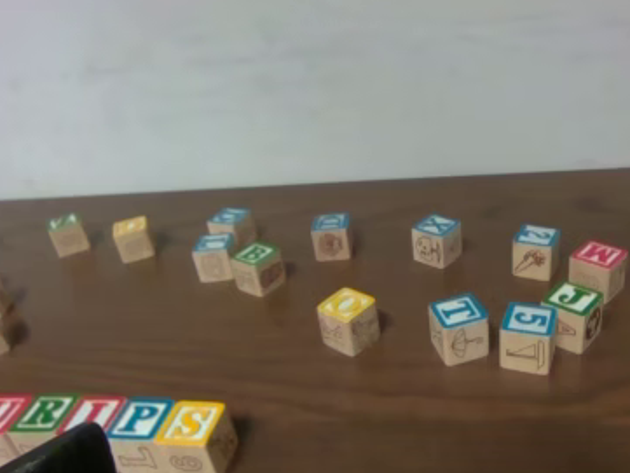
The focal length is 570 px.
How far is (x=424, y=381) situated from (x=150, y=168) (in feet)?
1.535

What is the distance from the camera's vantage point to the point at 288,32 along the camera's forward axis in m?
0.583

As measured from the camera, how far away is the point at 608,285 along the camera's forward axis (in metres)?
0.367

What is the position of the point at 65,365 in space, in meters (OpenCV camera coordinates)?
(-0.177, 0.094, 0.427)

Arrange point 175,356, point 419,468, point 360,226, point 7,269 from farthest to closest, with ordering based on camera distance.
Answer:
point 7,269 → point 360,226 → point 175,356 → point 419,468

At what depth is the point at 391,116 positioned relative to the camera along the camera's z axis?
1.964 ft

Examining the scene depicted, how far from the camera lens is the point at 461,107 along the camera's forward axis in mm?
577

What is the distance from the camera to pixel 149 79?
0.643m

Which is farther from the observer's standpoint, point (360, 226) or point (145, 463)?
point (360, 226)

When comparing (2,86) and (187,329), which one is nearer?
(187,329)

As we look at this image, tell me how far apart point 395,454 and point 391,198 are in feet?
1.080

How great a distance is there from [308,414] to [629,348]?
0.205 meters

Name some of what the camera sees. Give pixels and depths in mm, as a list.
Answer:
- white wall (395,58): 571 mm

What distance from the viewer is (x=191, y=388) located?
379 mm

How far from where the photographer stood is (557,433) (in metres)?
0.287

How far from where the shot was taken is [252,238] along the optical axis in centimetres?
54.1

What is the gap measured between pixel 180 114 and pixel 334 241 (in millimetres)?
275

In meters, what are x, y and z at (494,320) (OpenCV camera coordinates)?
(0.126, 0.059, 0.382)
